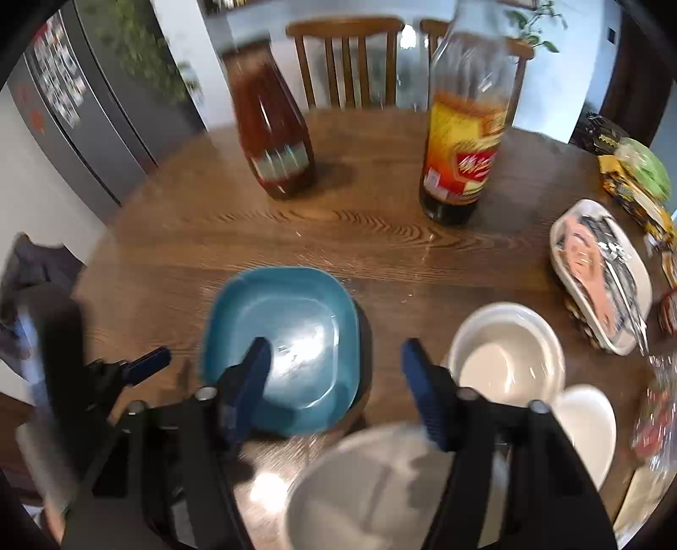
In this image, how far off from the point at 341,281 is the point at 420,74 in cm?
112.7

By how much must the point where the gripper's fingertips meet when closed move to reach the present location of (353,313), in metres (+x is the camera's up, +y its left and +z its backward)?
(0.012, -0.008, -0.043)

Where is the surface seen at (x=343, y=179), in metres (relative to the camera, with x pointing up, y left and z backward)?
(0.111, -0.004, -0.282)

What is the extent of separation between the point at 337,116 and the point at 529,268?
34.9cm

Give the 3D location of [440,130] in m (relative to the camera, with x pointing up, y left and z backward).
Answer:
(0.104, -0.072, -0.154)

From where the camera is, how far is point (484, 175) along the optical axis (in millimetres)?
169

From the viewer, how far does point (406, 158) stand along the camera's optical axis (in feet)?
0.948

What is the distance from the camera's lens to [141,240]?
11.58 inches

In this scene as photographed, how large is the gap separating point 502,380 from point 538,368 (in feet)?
0.111

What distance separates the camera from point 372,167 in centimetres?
28.6

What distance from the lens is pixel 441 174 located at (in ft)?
0.597

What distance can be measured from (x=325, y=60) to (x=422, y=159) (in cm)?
89.7

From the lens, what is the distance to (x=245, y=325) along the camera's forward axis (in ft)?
0.676

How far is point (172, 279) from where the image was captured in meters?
0.250

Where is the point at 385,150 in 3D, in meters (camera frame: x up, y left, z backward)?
(0.161, -0.058, -0.300)

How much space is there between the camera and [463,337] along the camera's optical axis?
129mm

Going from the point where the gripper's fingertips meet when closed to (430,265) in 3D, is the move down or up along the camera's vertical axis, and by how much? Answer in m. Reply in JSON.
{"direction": "up", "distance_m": 0.047}

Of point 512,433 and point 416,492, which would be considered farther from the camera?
point 416,492

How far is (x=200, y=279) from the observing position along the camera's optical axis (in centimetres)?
24.4

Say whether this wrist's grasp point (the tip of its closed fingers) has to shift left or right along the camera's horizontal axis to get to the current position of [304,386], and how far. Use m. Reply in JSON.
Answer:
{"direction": "left", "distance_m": 0.028}

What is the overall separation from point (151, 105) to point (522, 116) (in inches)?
65.35

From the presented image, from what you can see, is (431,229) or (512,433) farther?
(431,229)

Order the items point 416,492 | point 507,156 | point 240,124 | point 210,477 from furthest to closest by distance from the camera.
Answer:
point 507,156 → point 240,124 → point 416,492 → point 210,477

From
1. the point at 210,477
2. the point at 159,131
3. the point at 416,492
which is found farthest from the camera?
the point at 159,131

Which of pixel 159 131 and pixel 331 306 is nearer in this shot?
pixel 331 306

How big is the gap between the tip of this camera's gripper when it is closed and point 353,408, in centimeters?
7.4

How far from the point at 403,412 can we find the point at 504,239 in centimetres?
18.7
